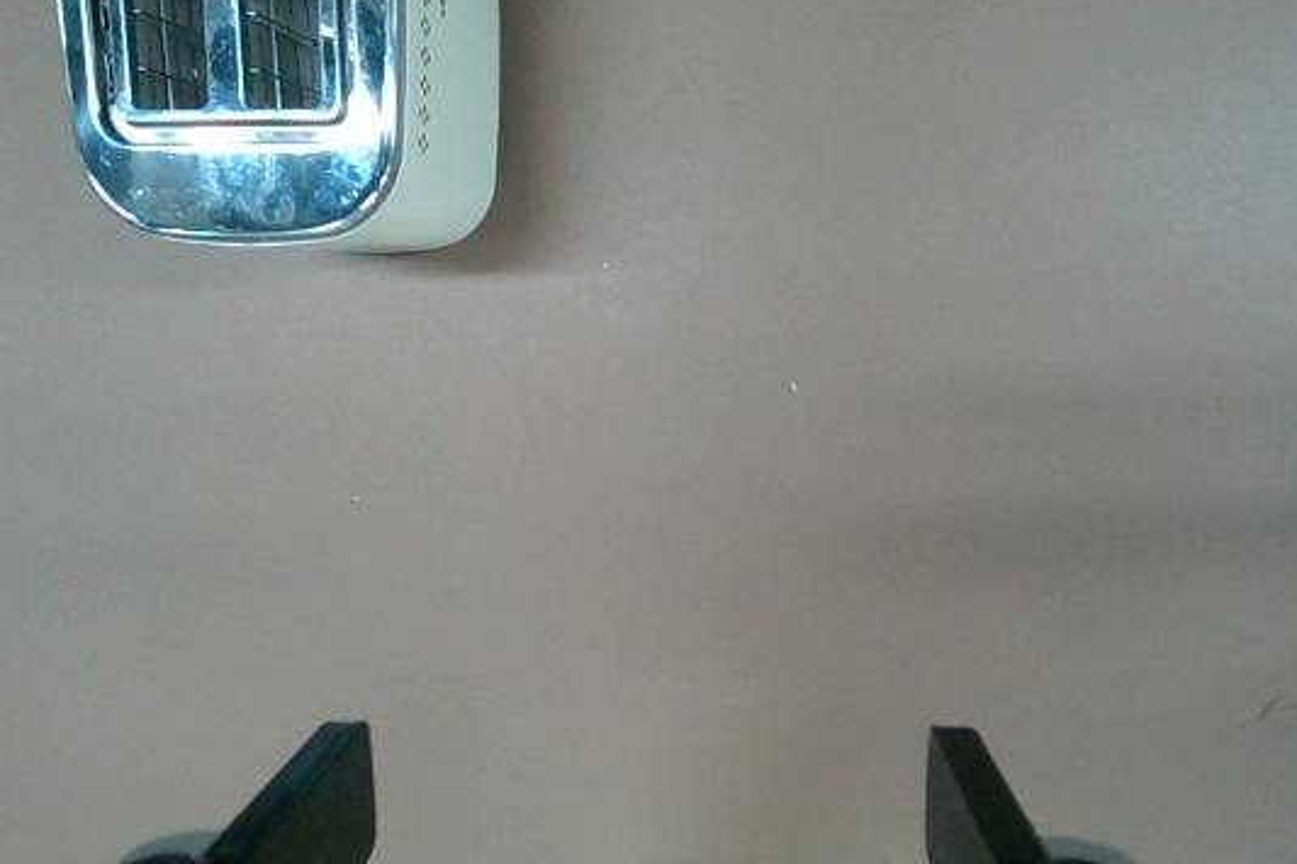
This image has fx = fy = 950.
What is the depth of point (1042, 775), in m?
0.623
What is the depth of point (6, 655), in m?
0.654
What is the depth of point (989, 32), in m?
0.554
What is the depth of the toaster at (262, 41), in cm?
45.0
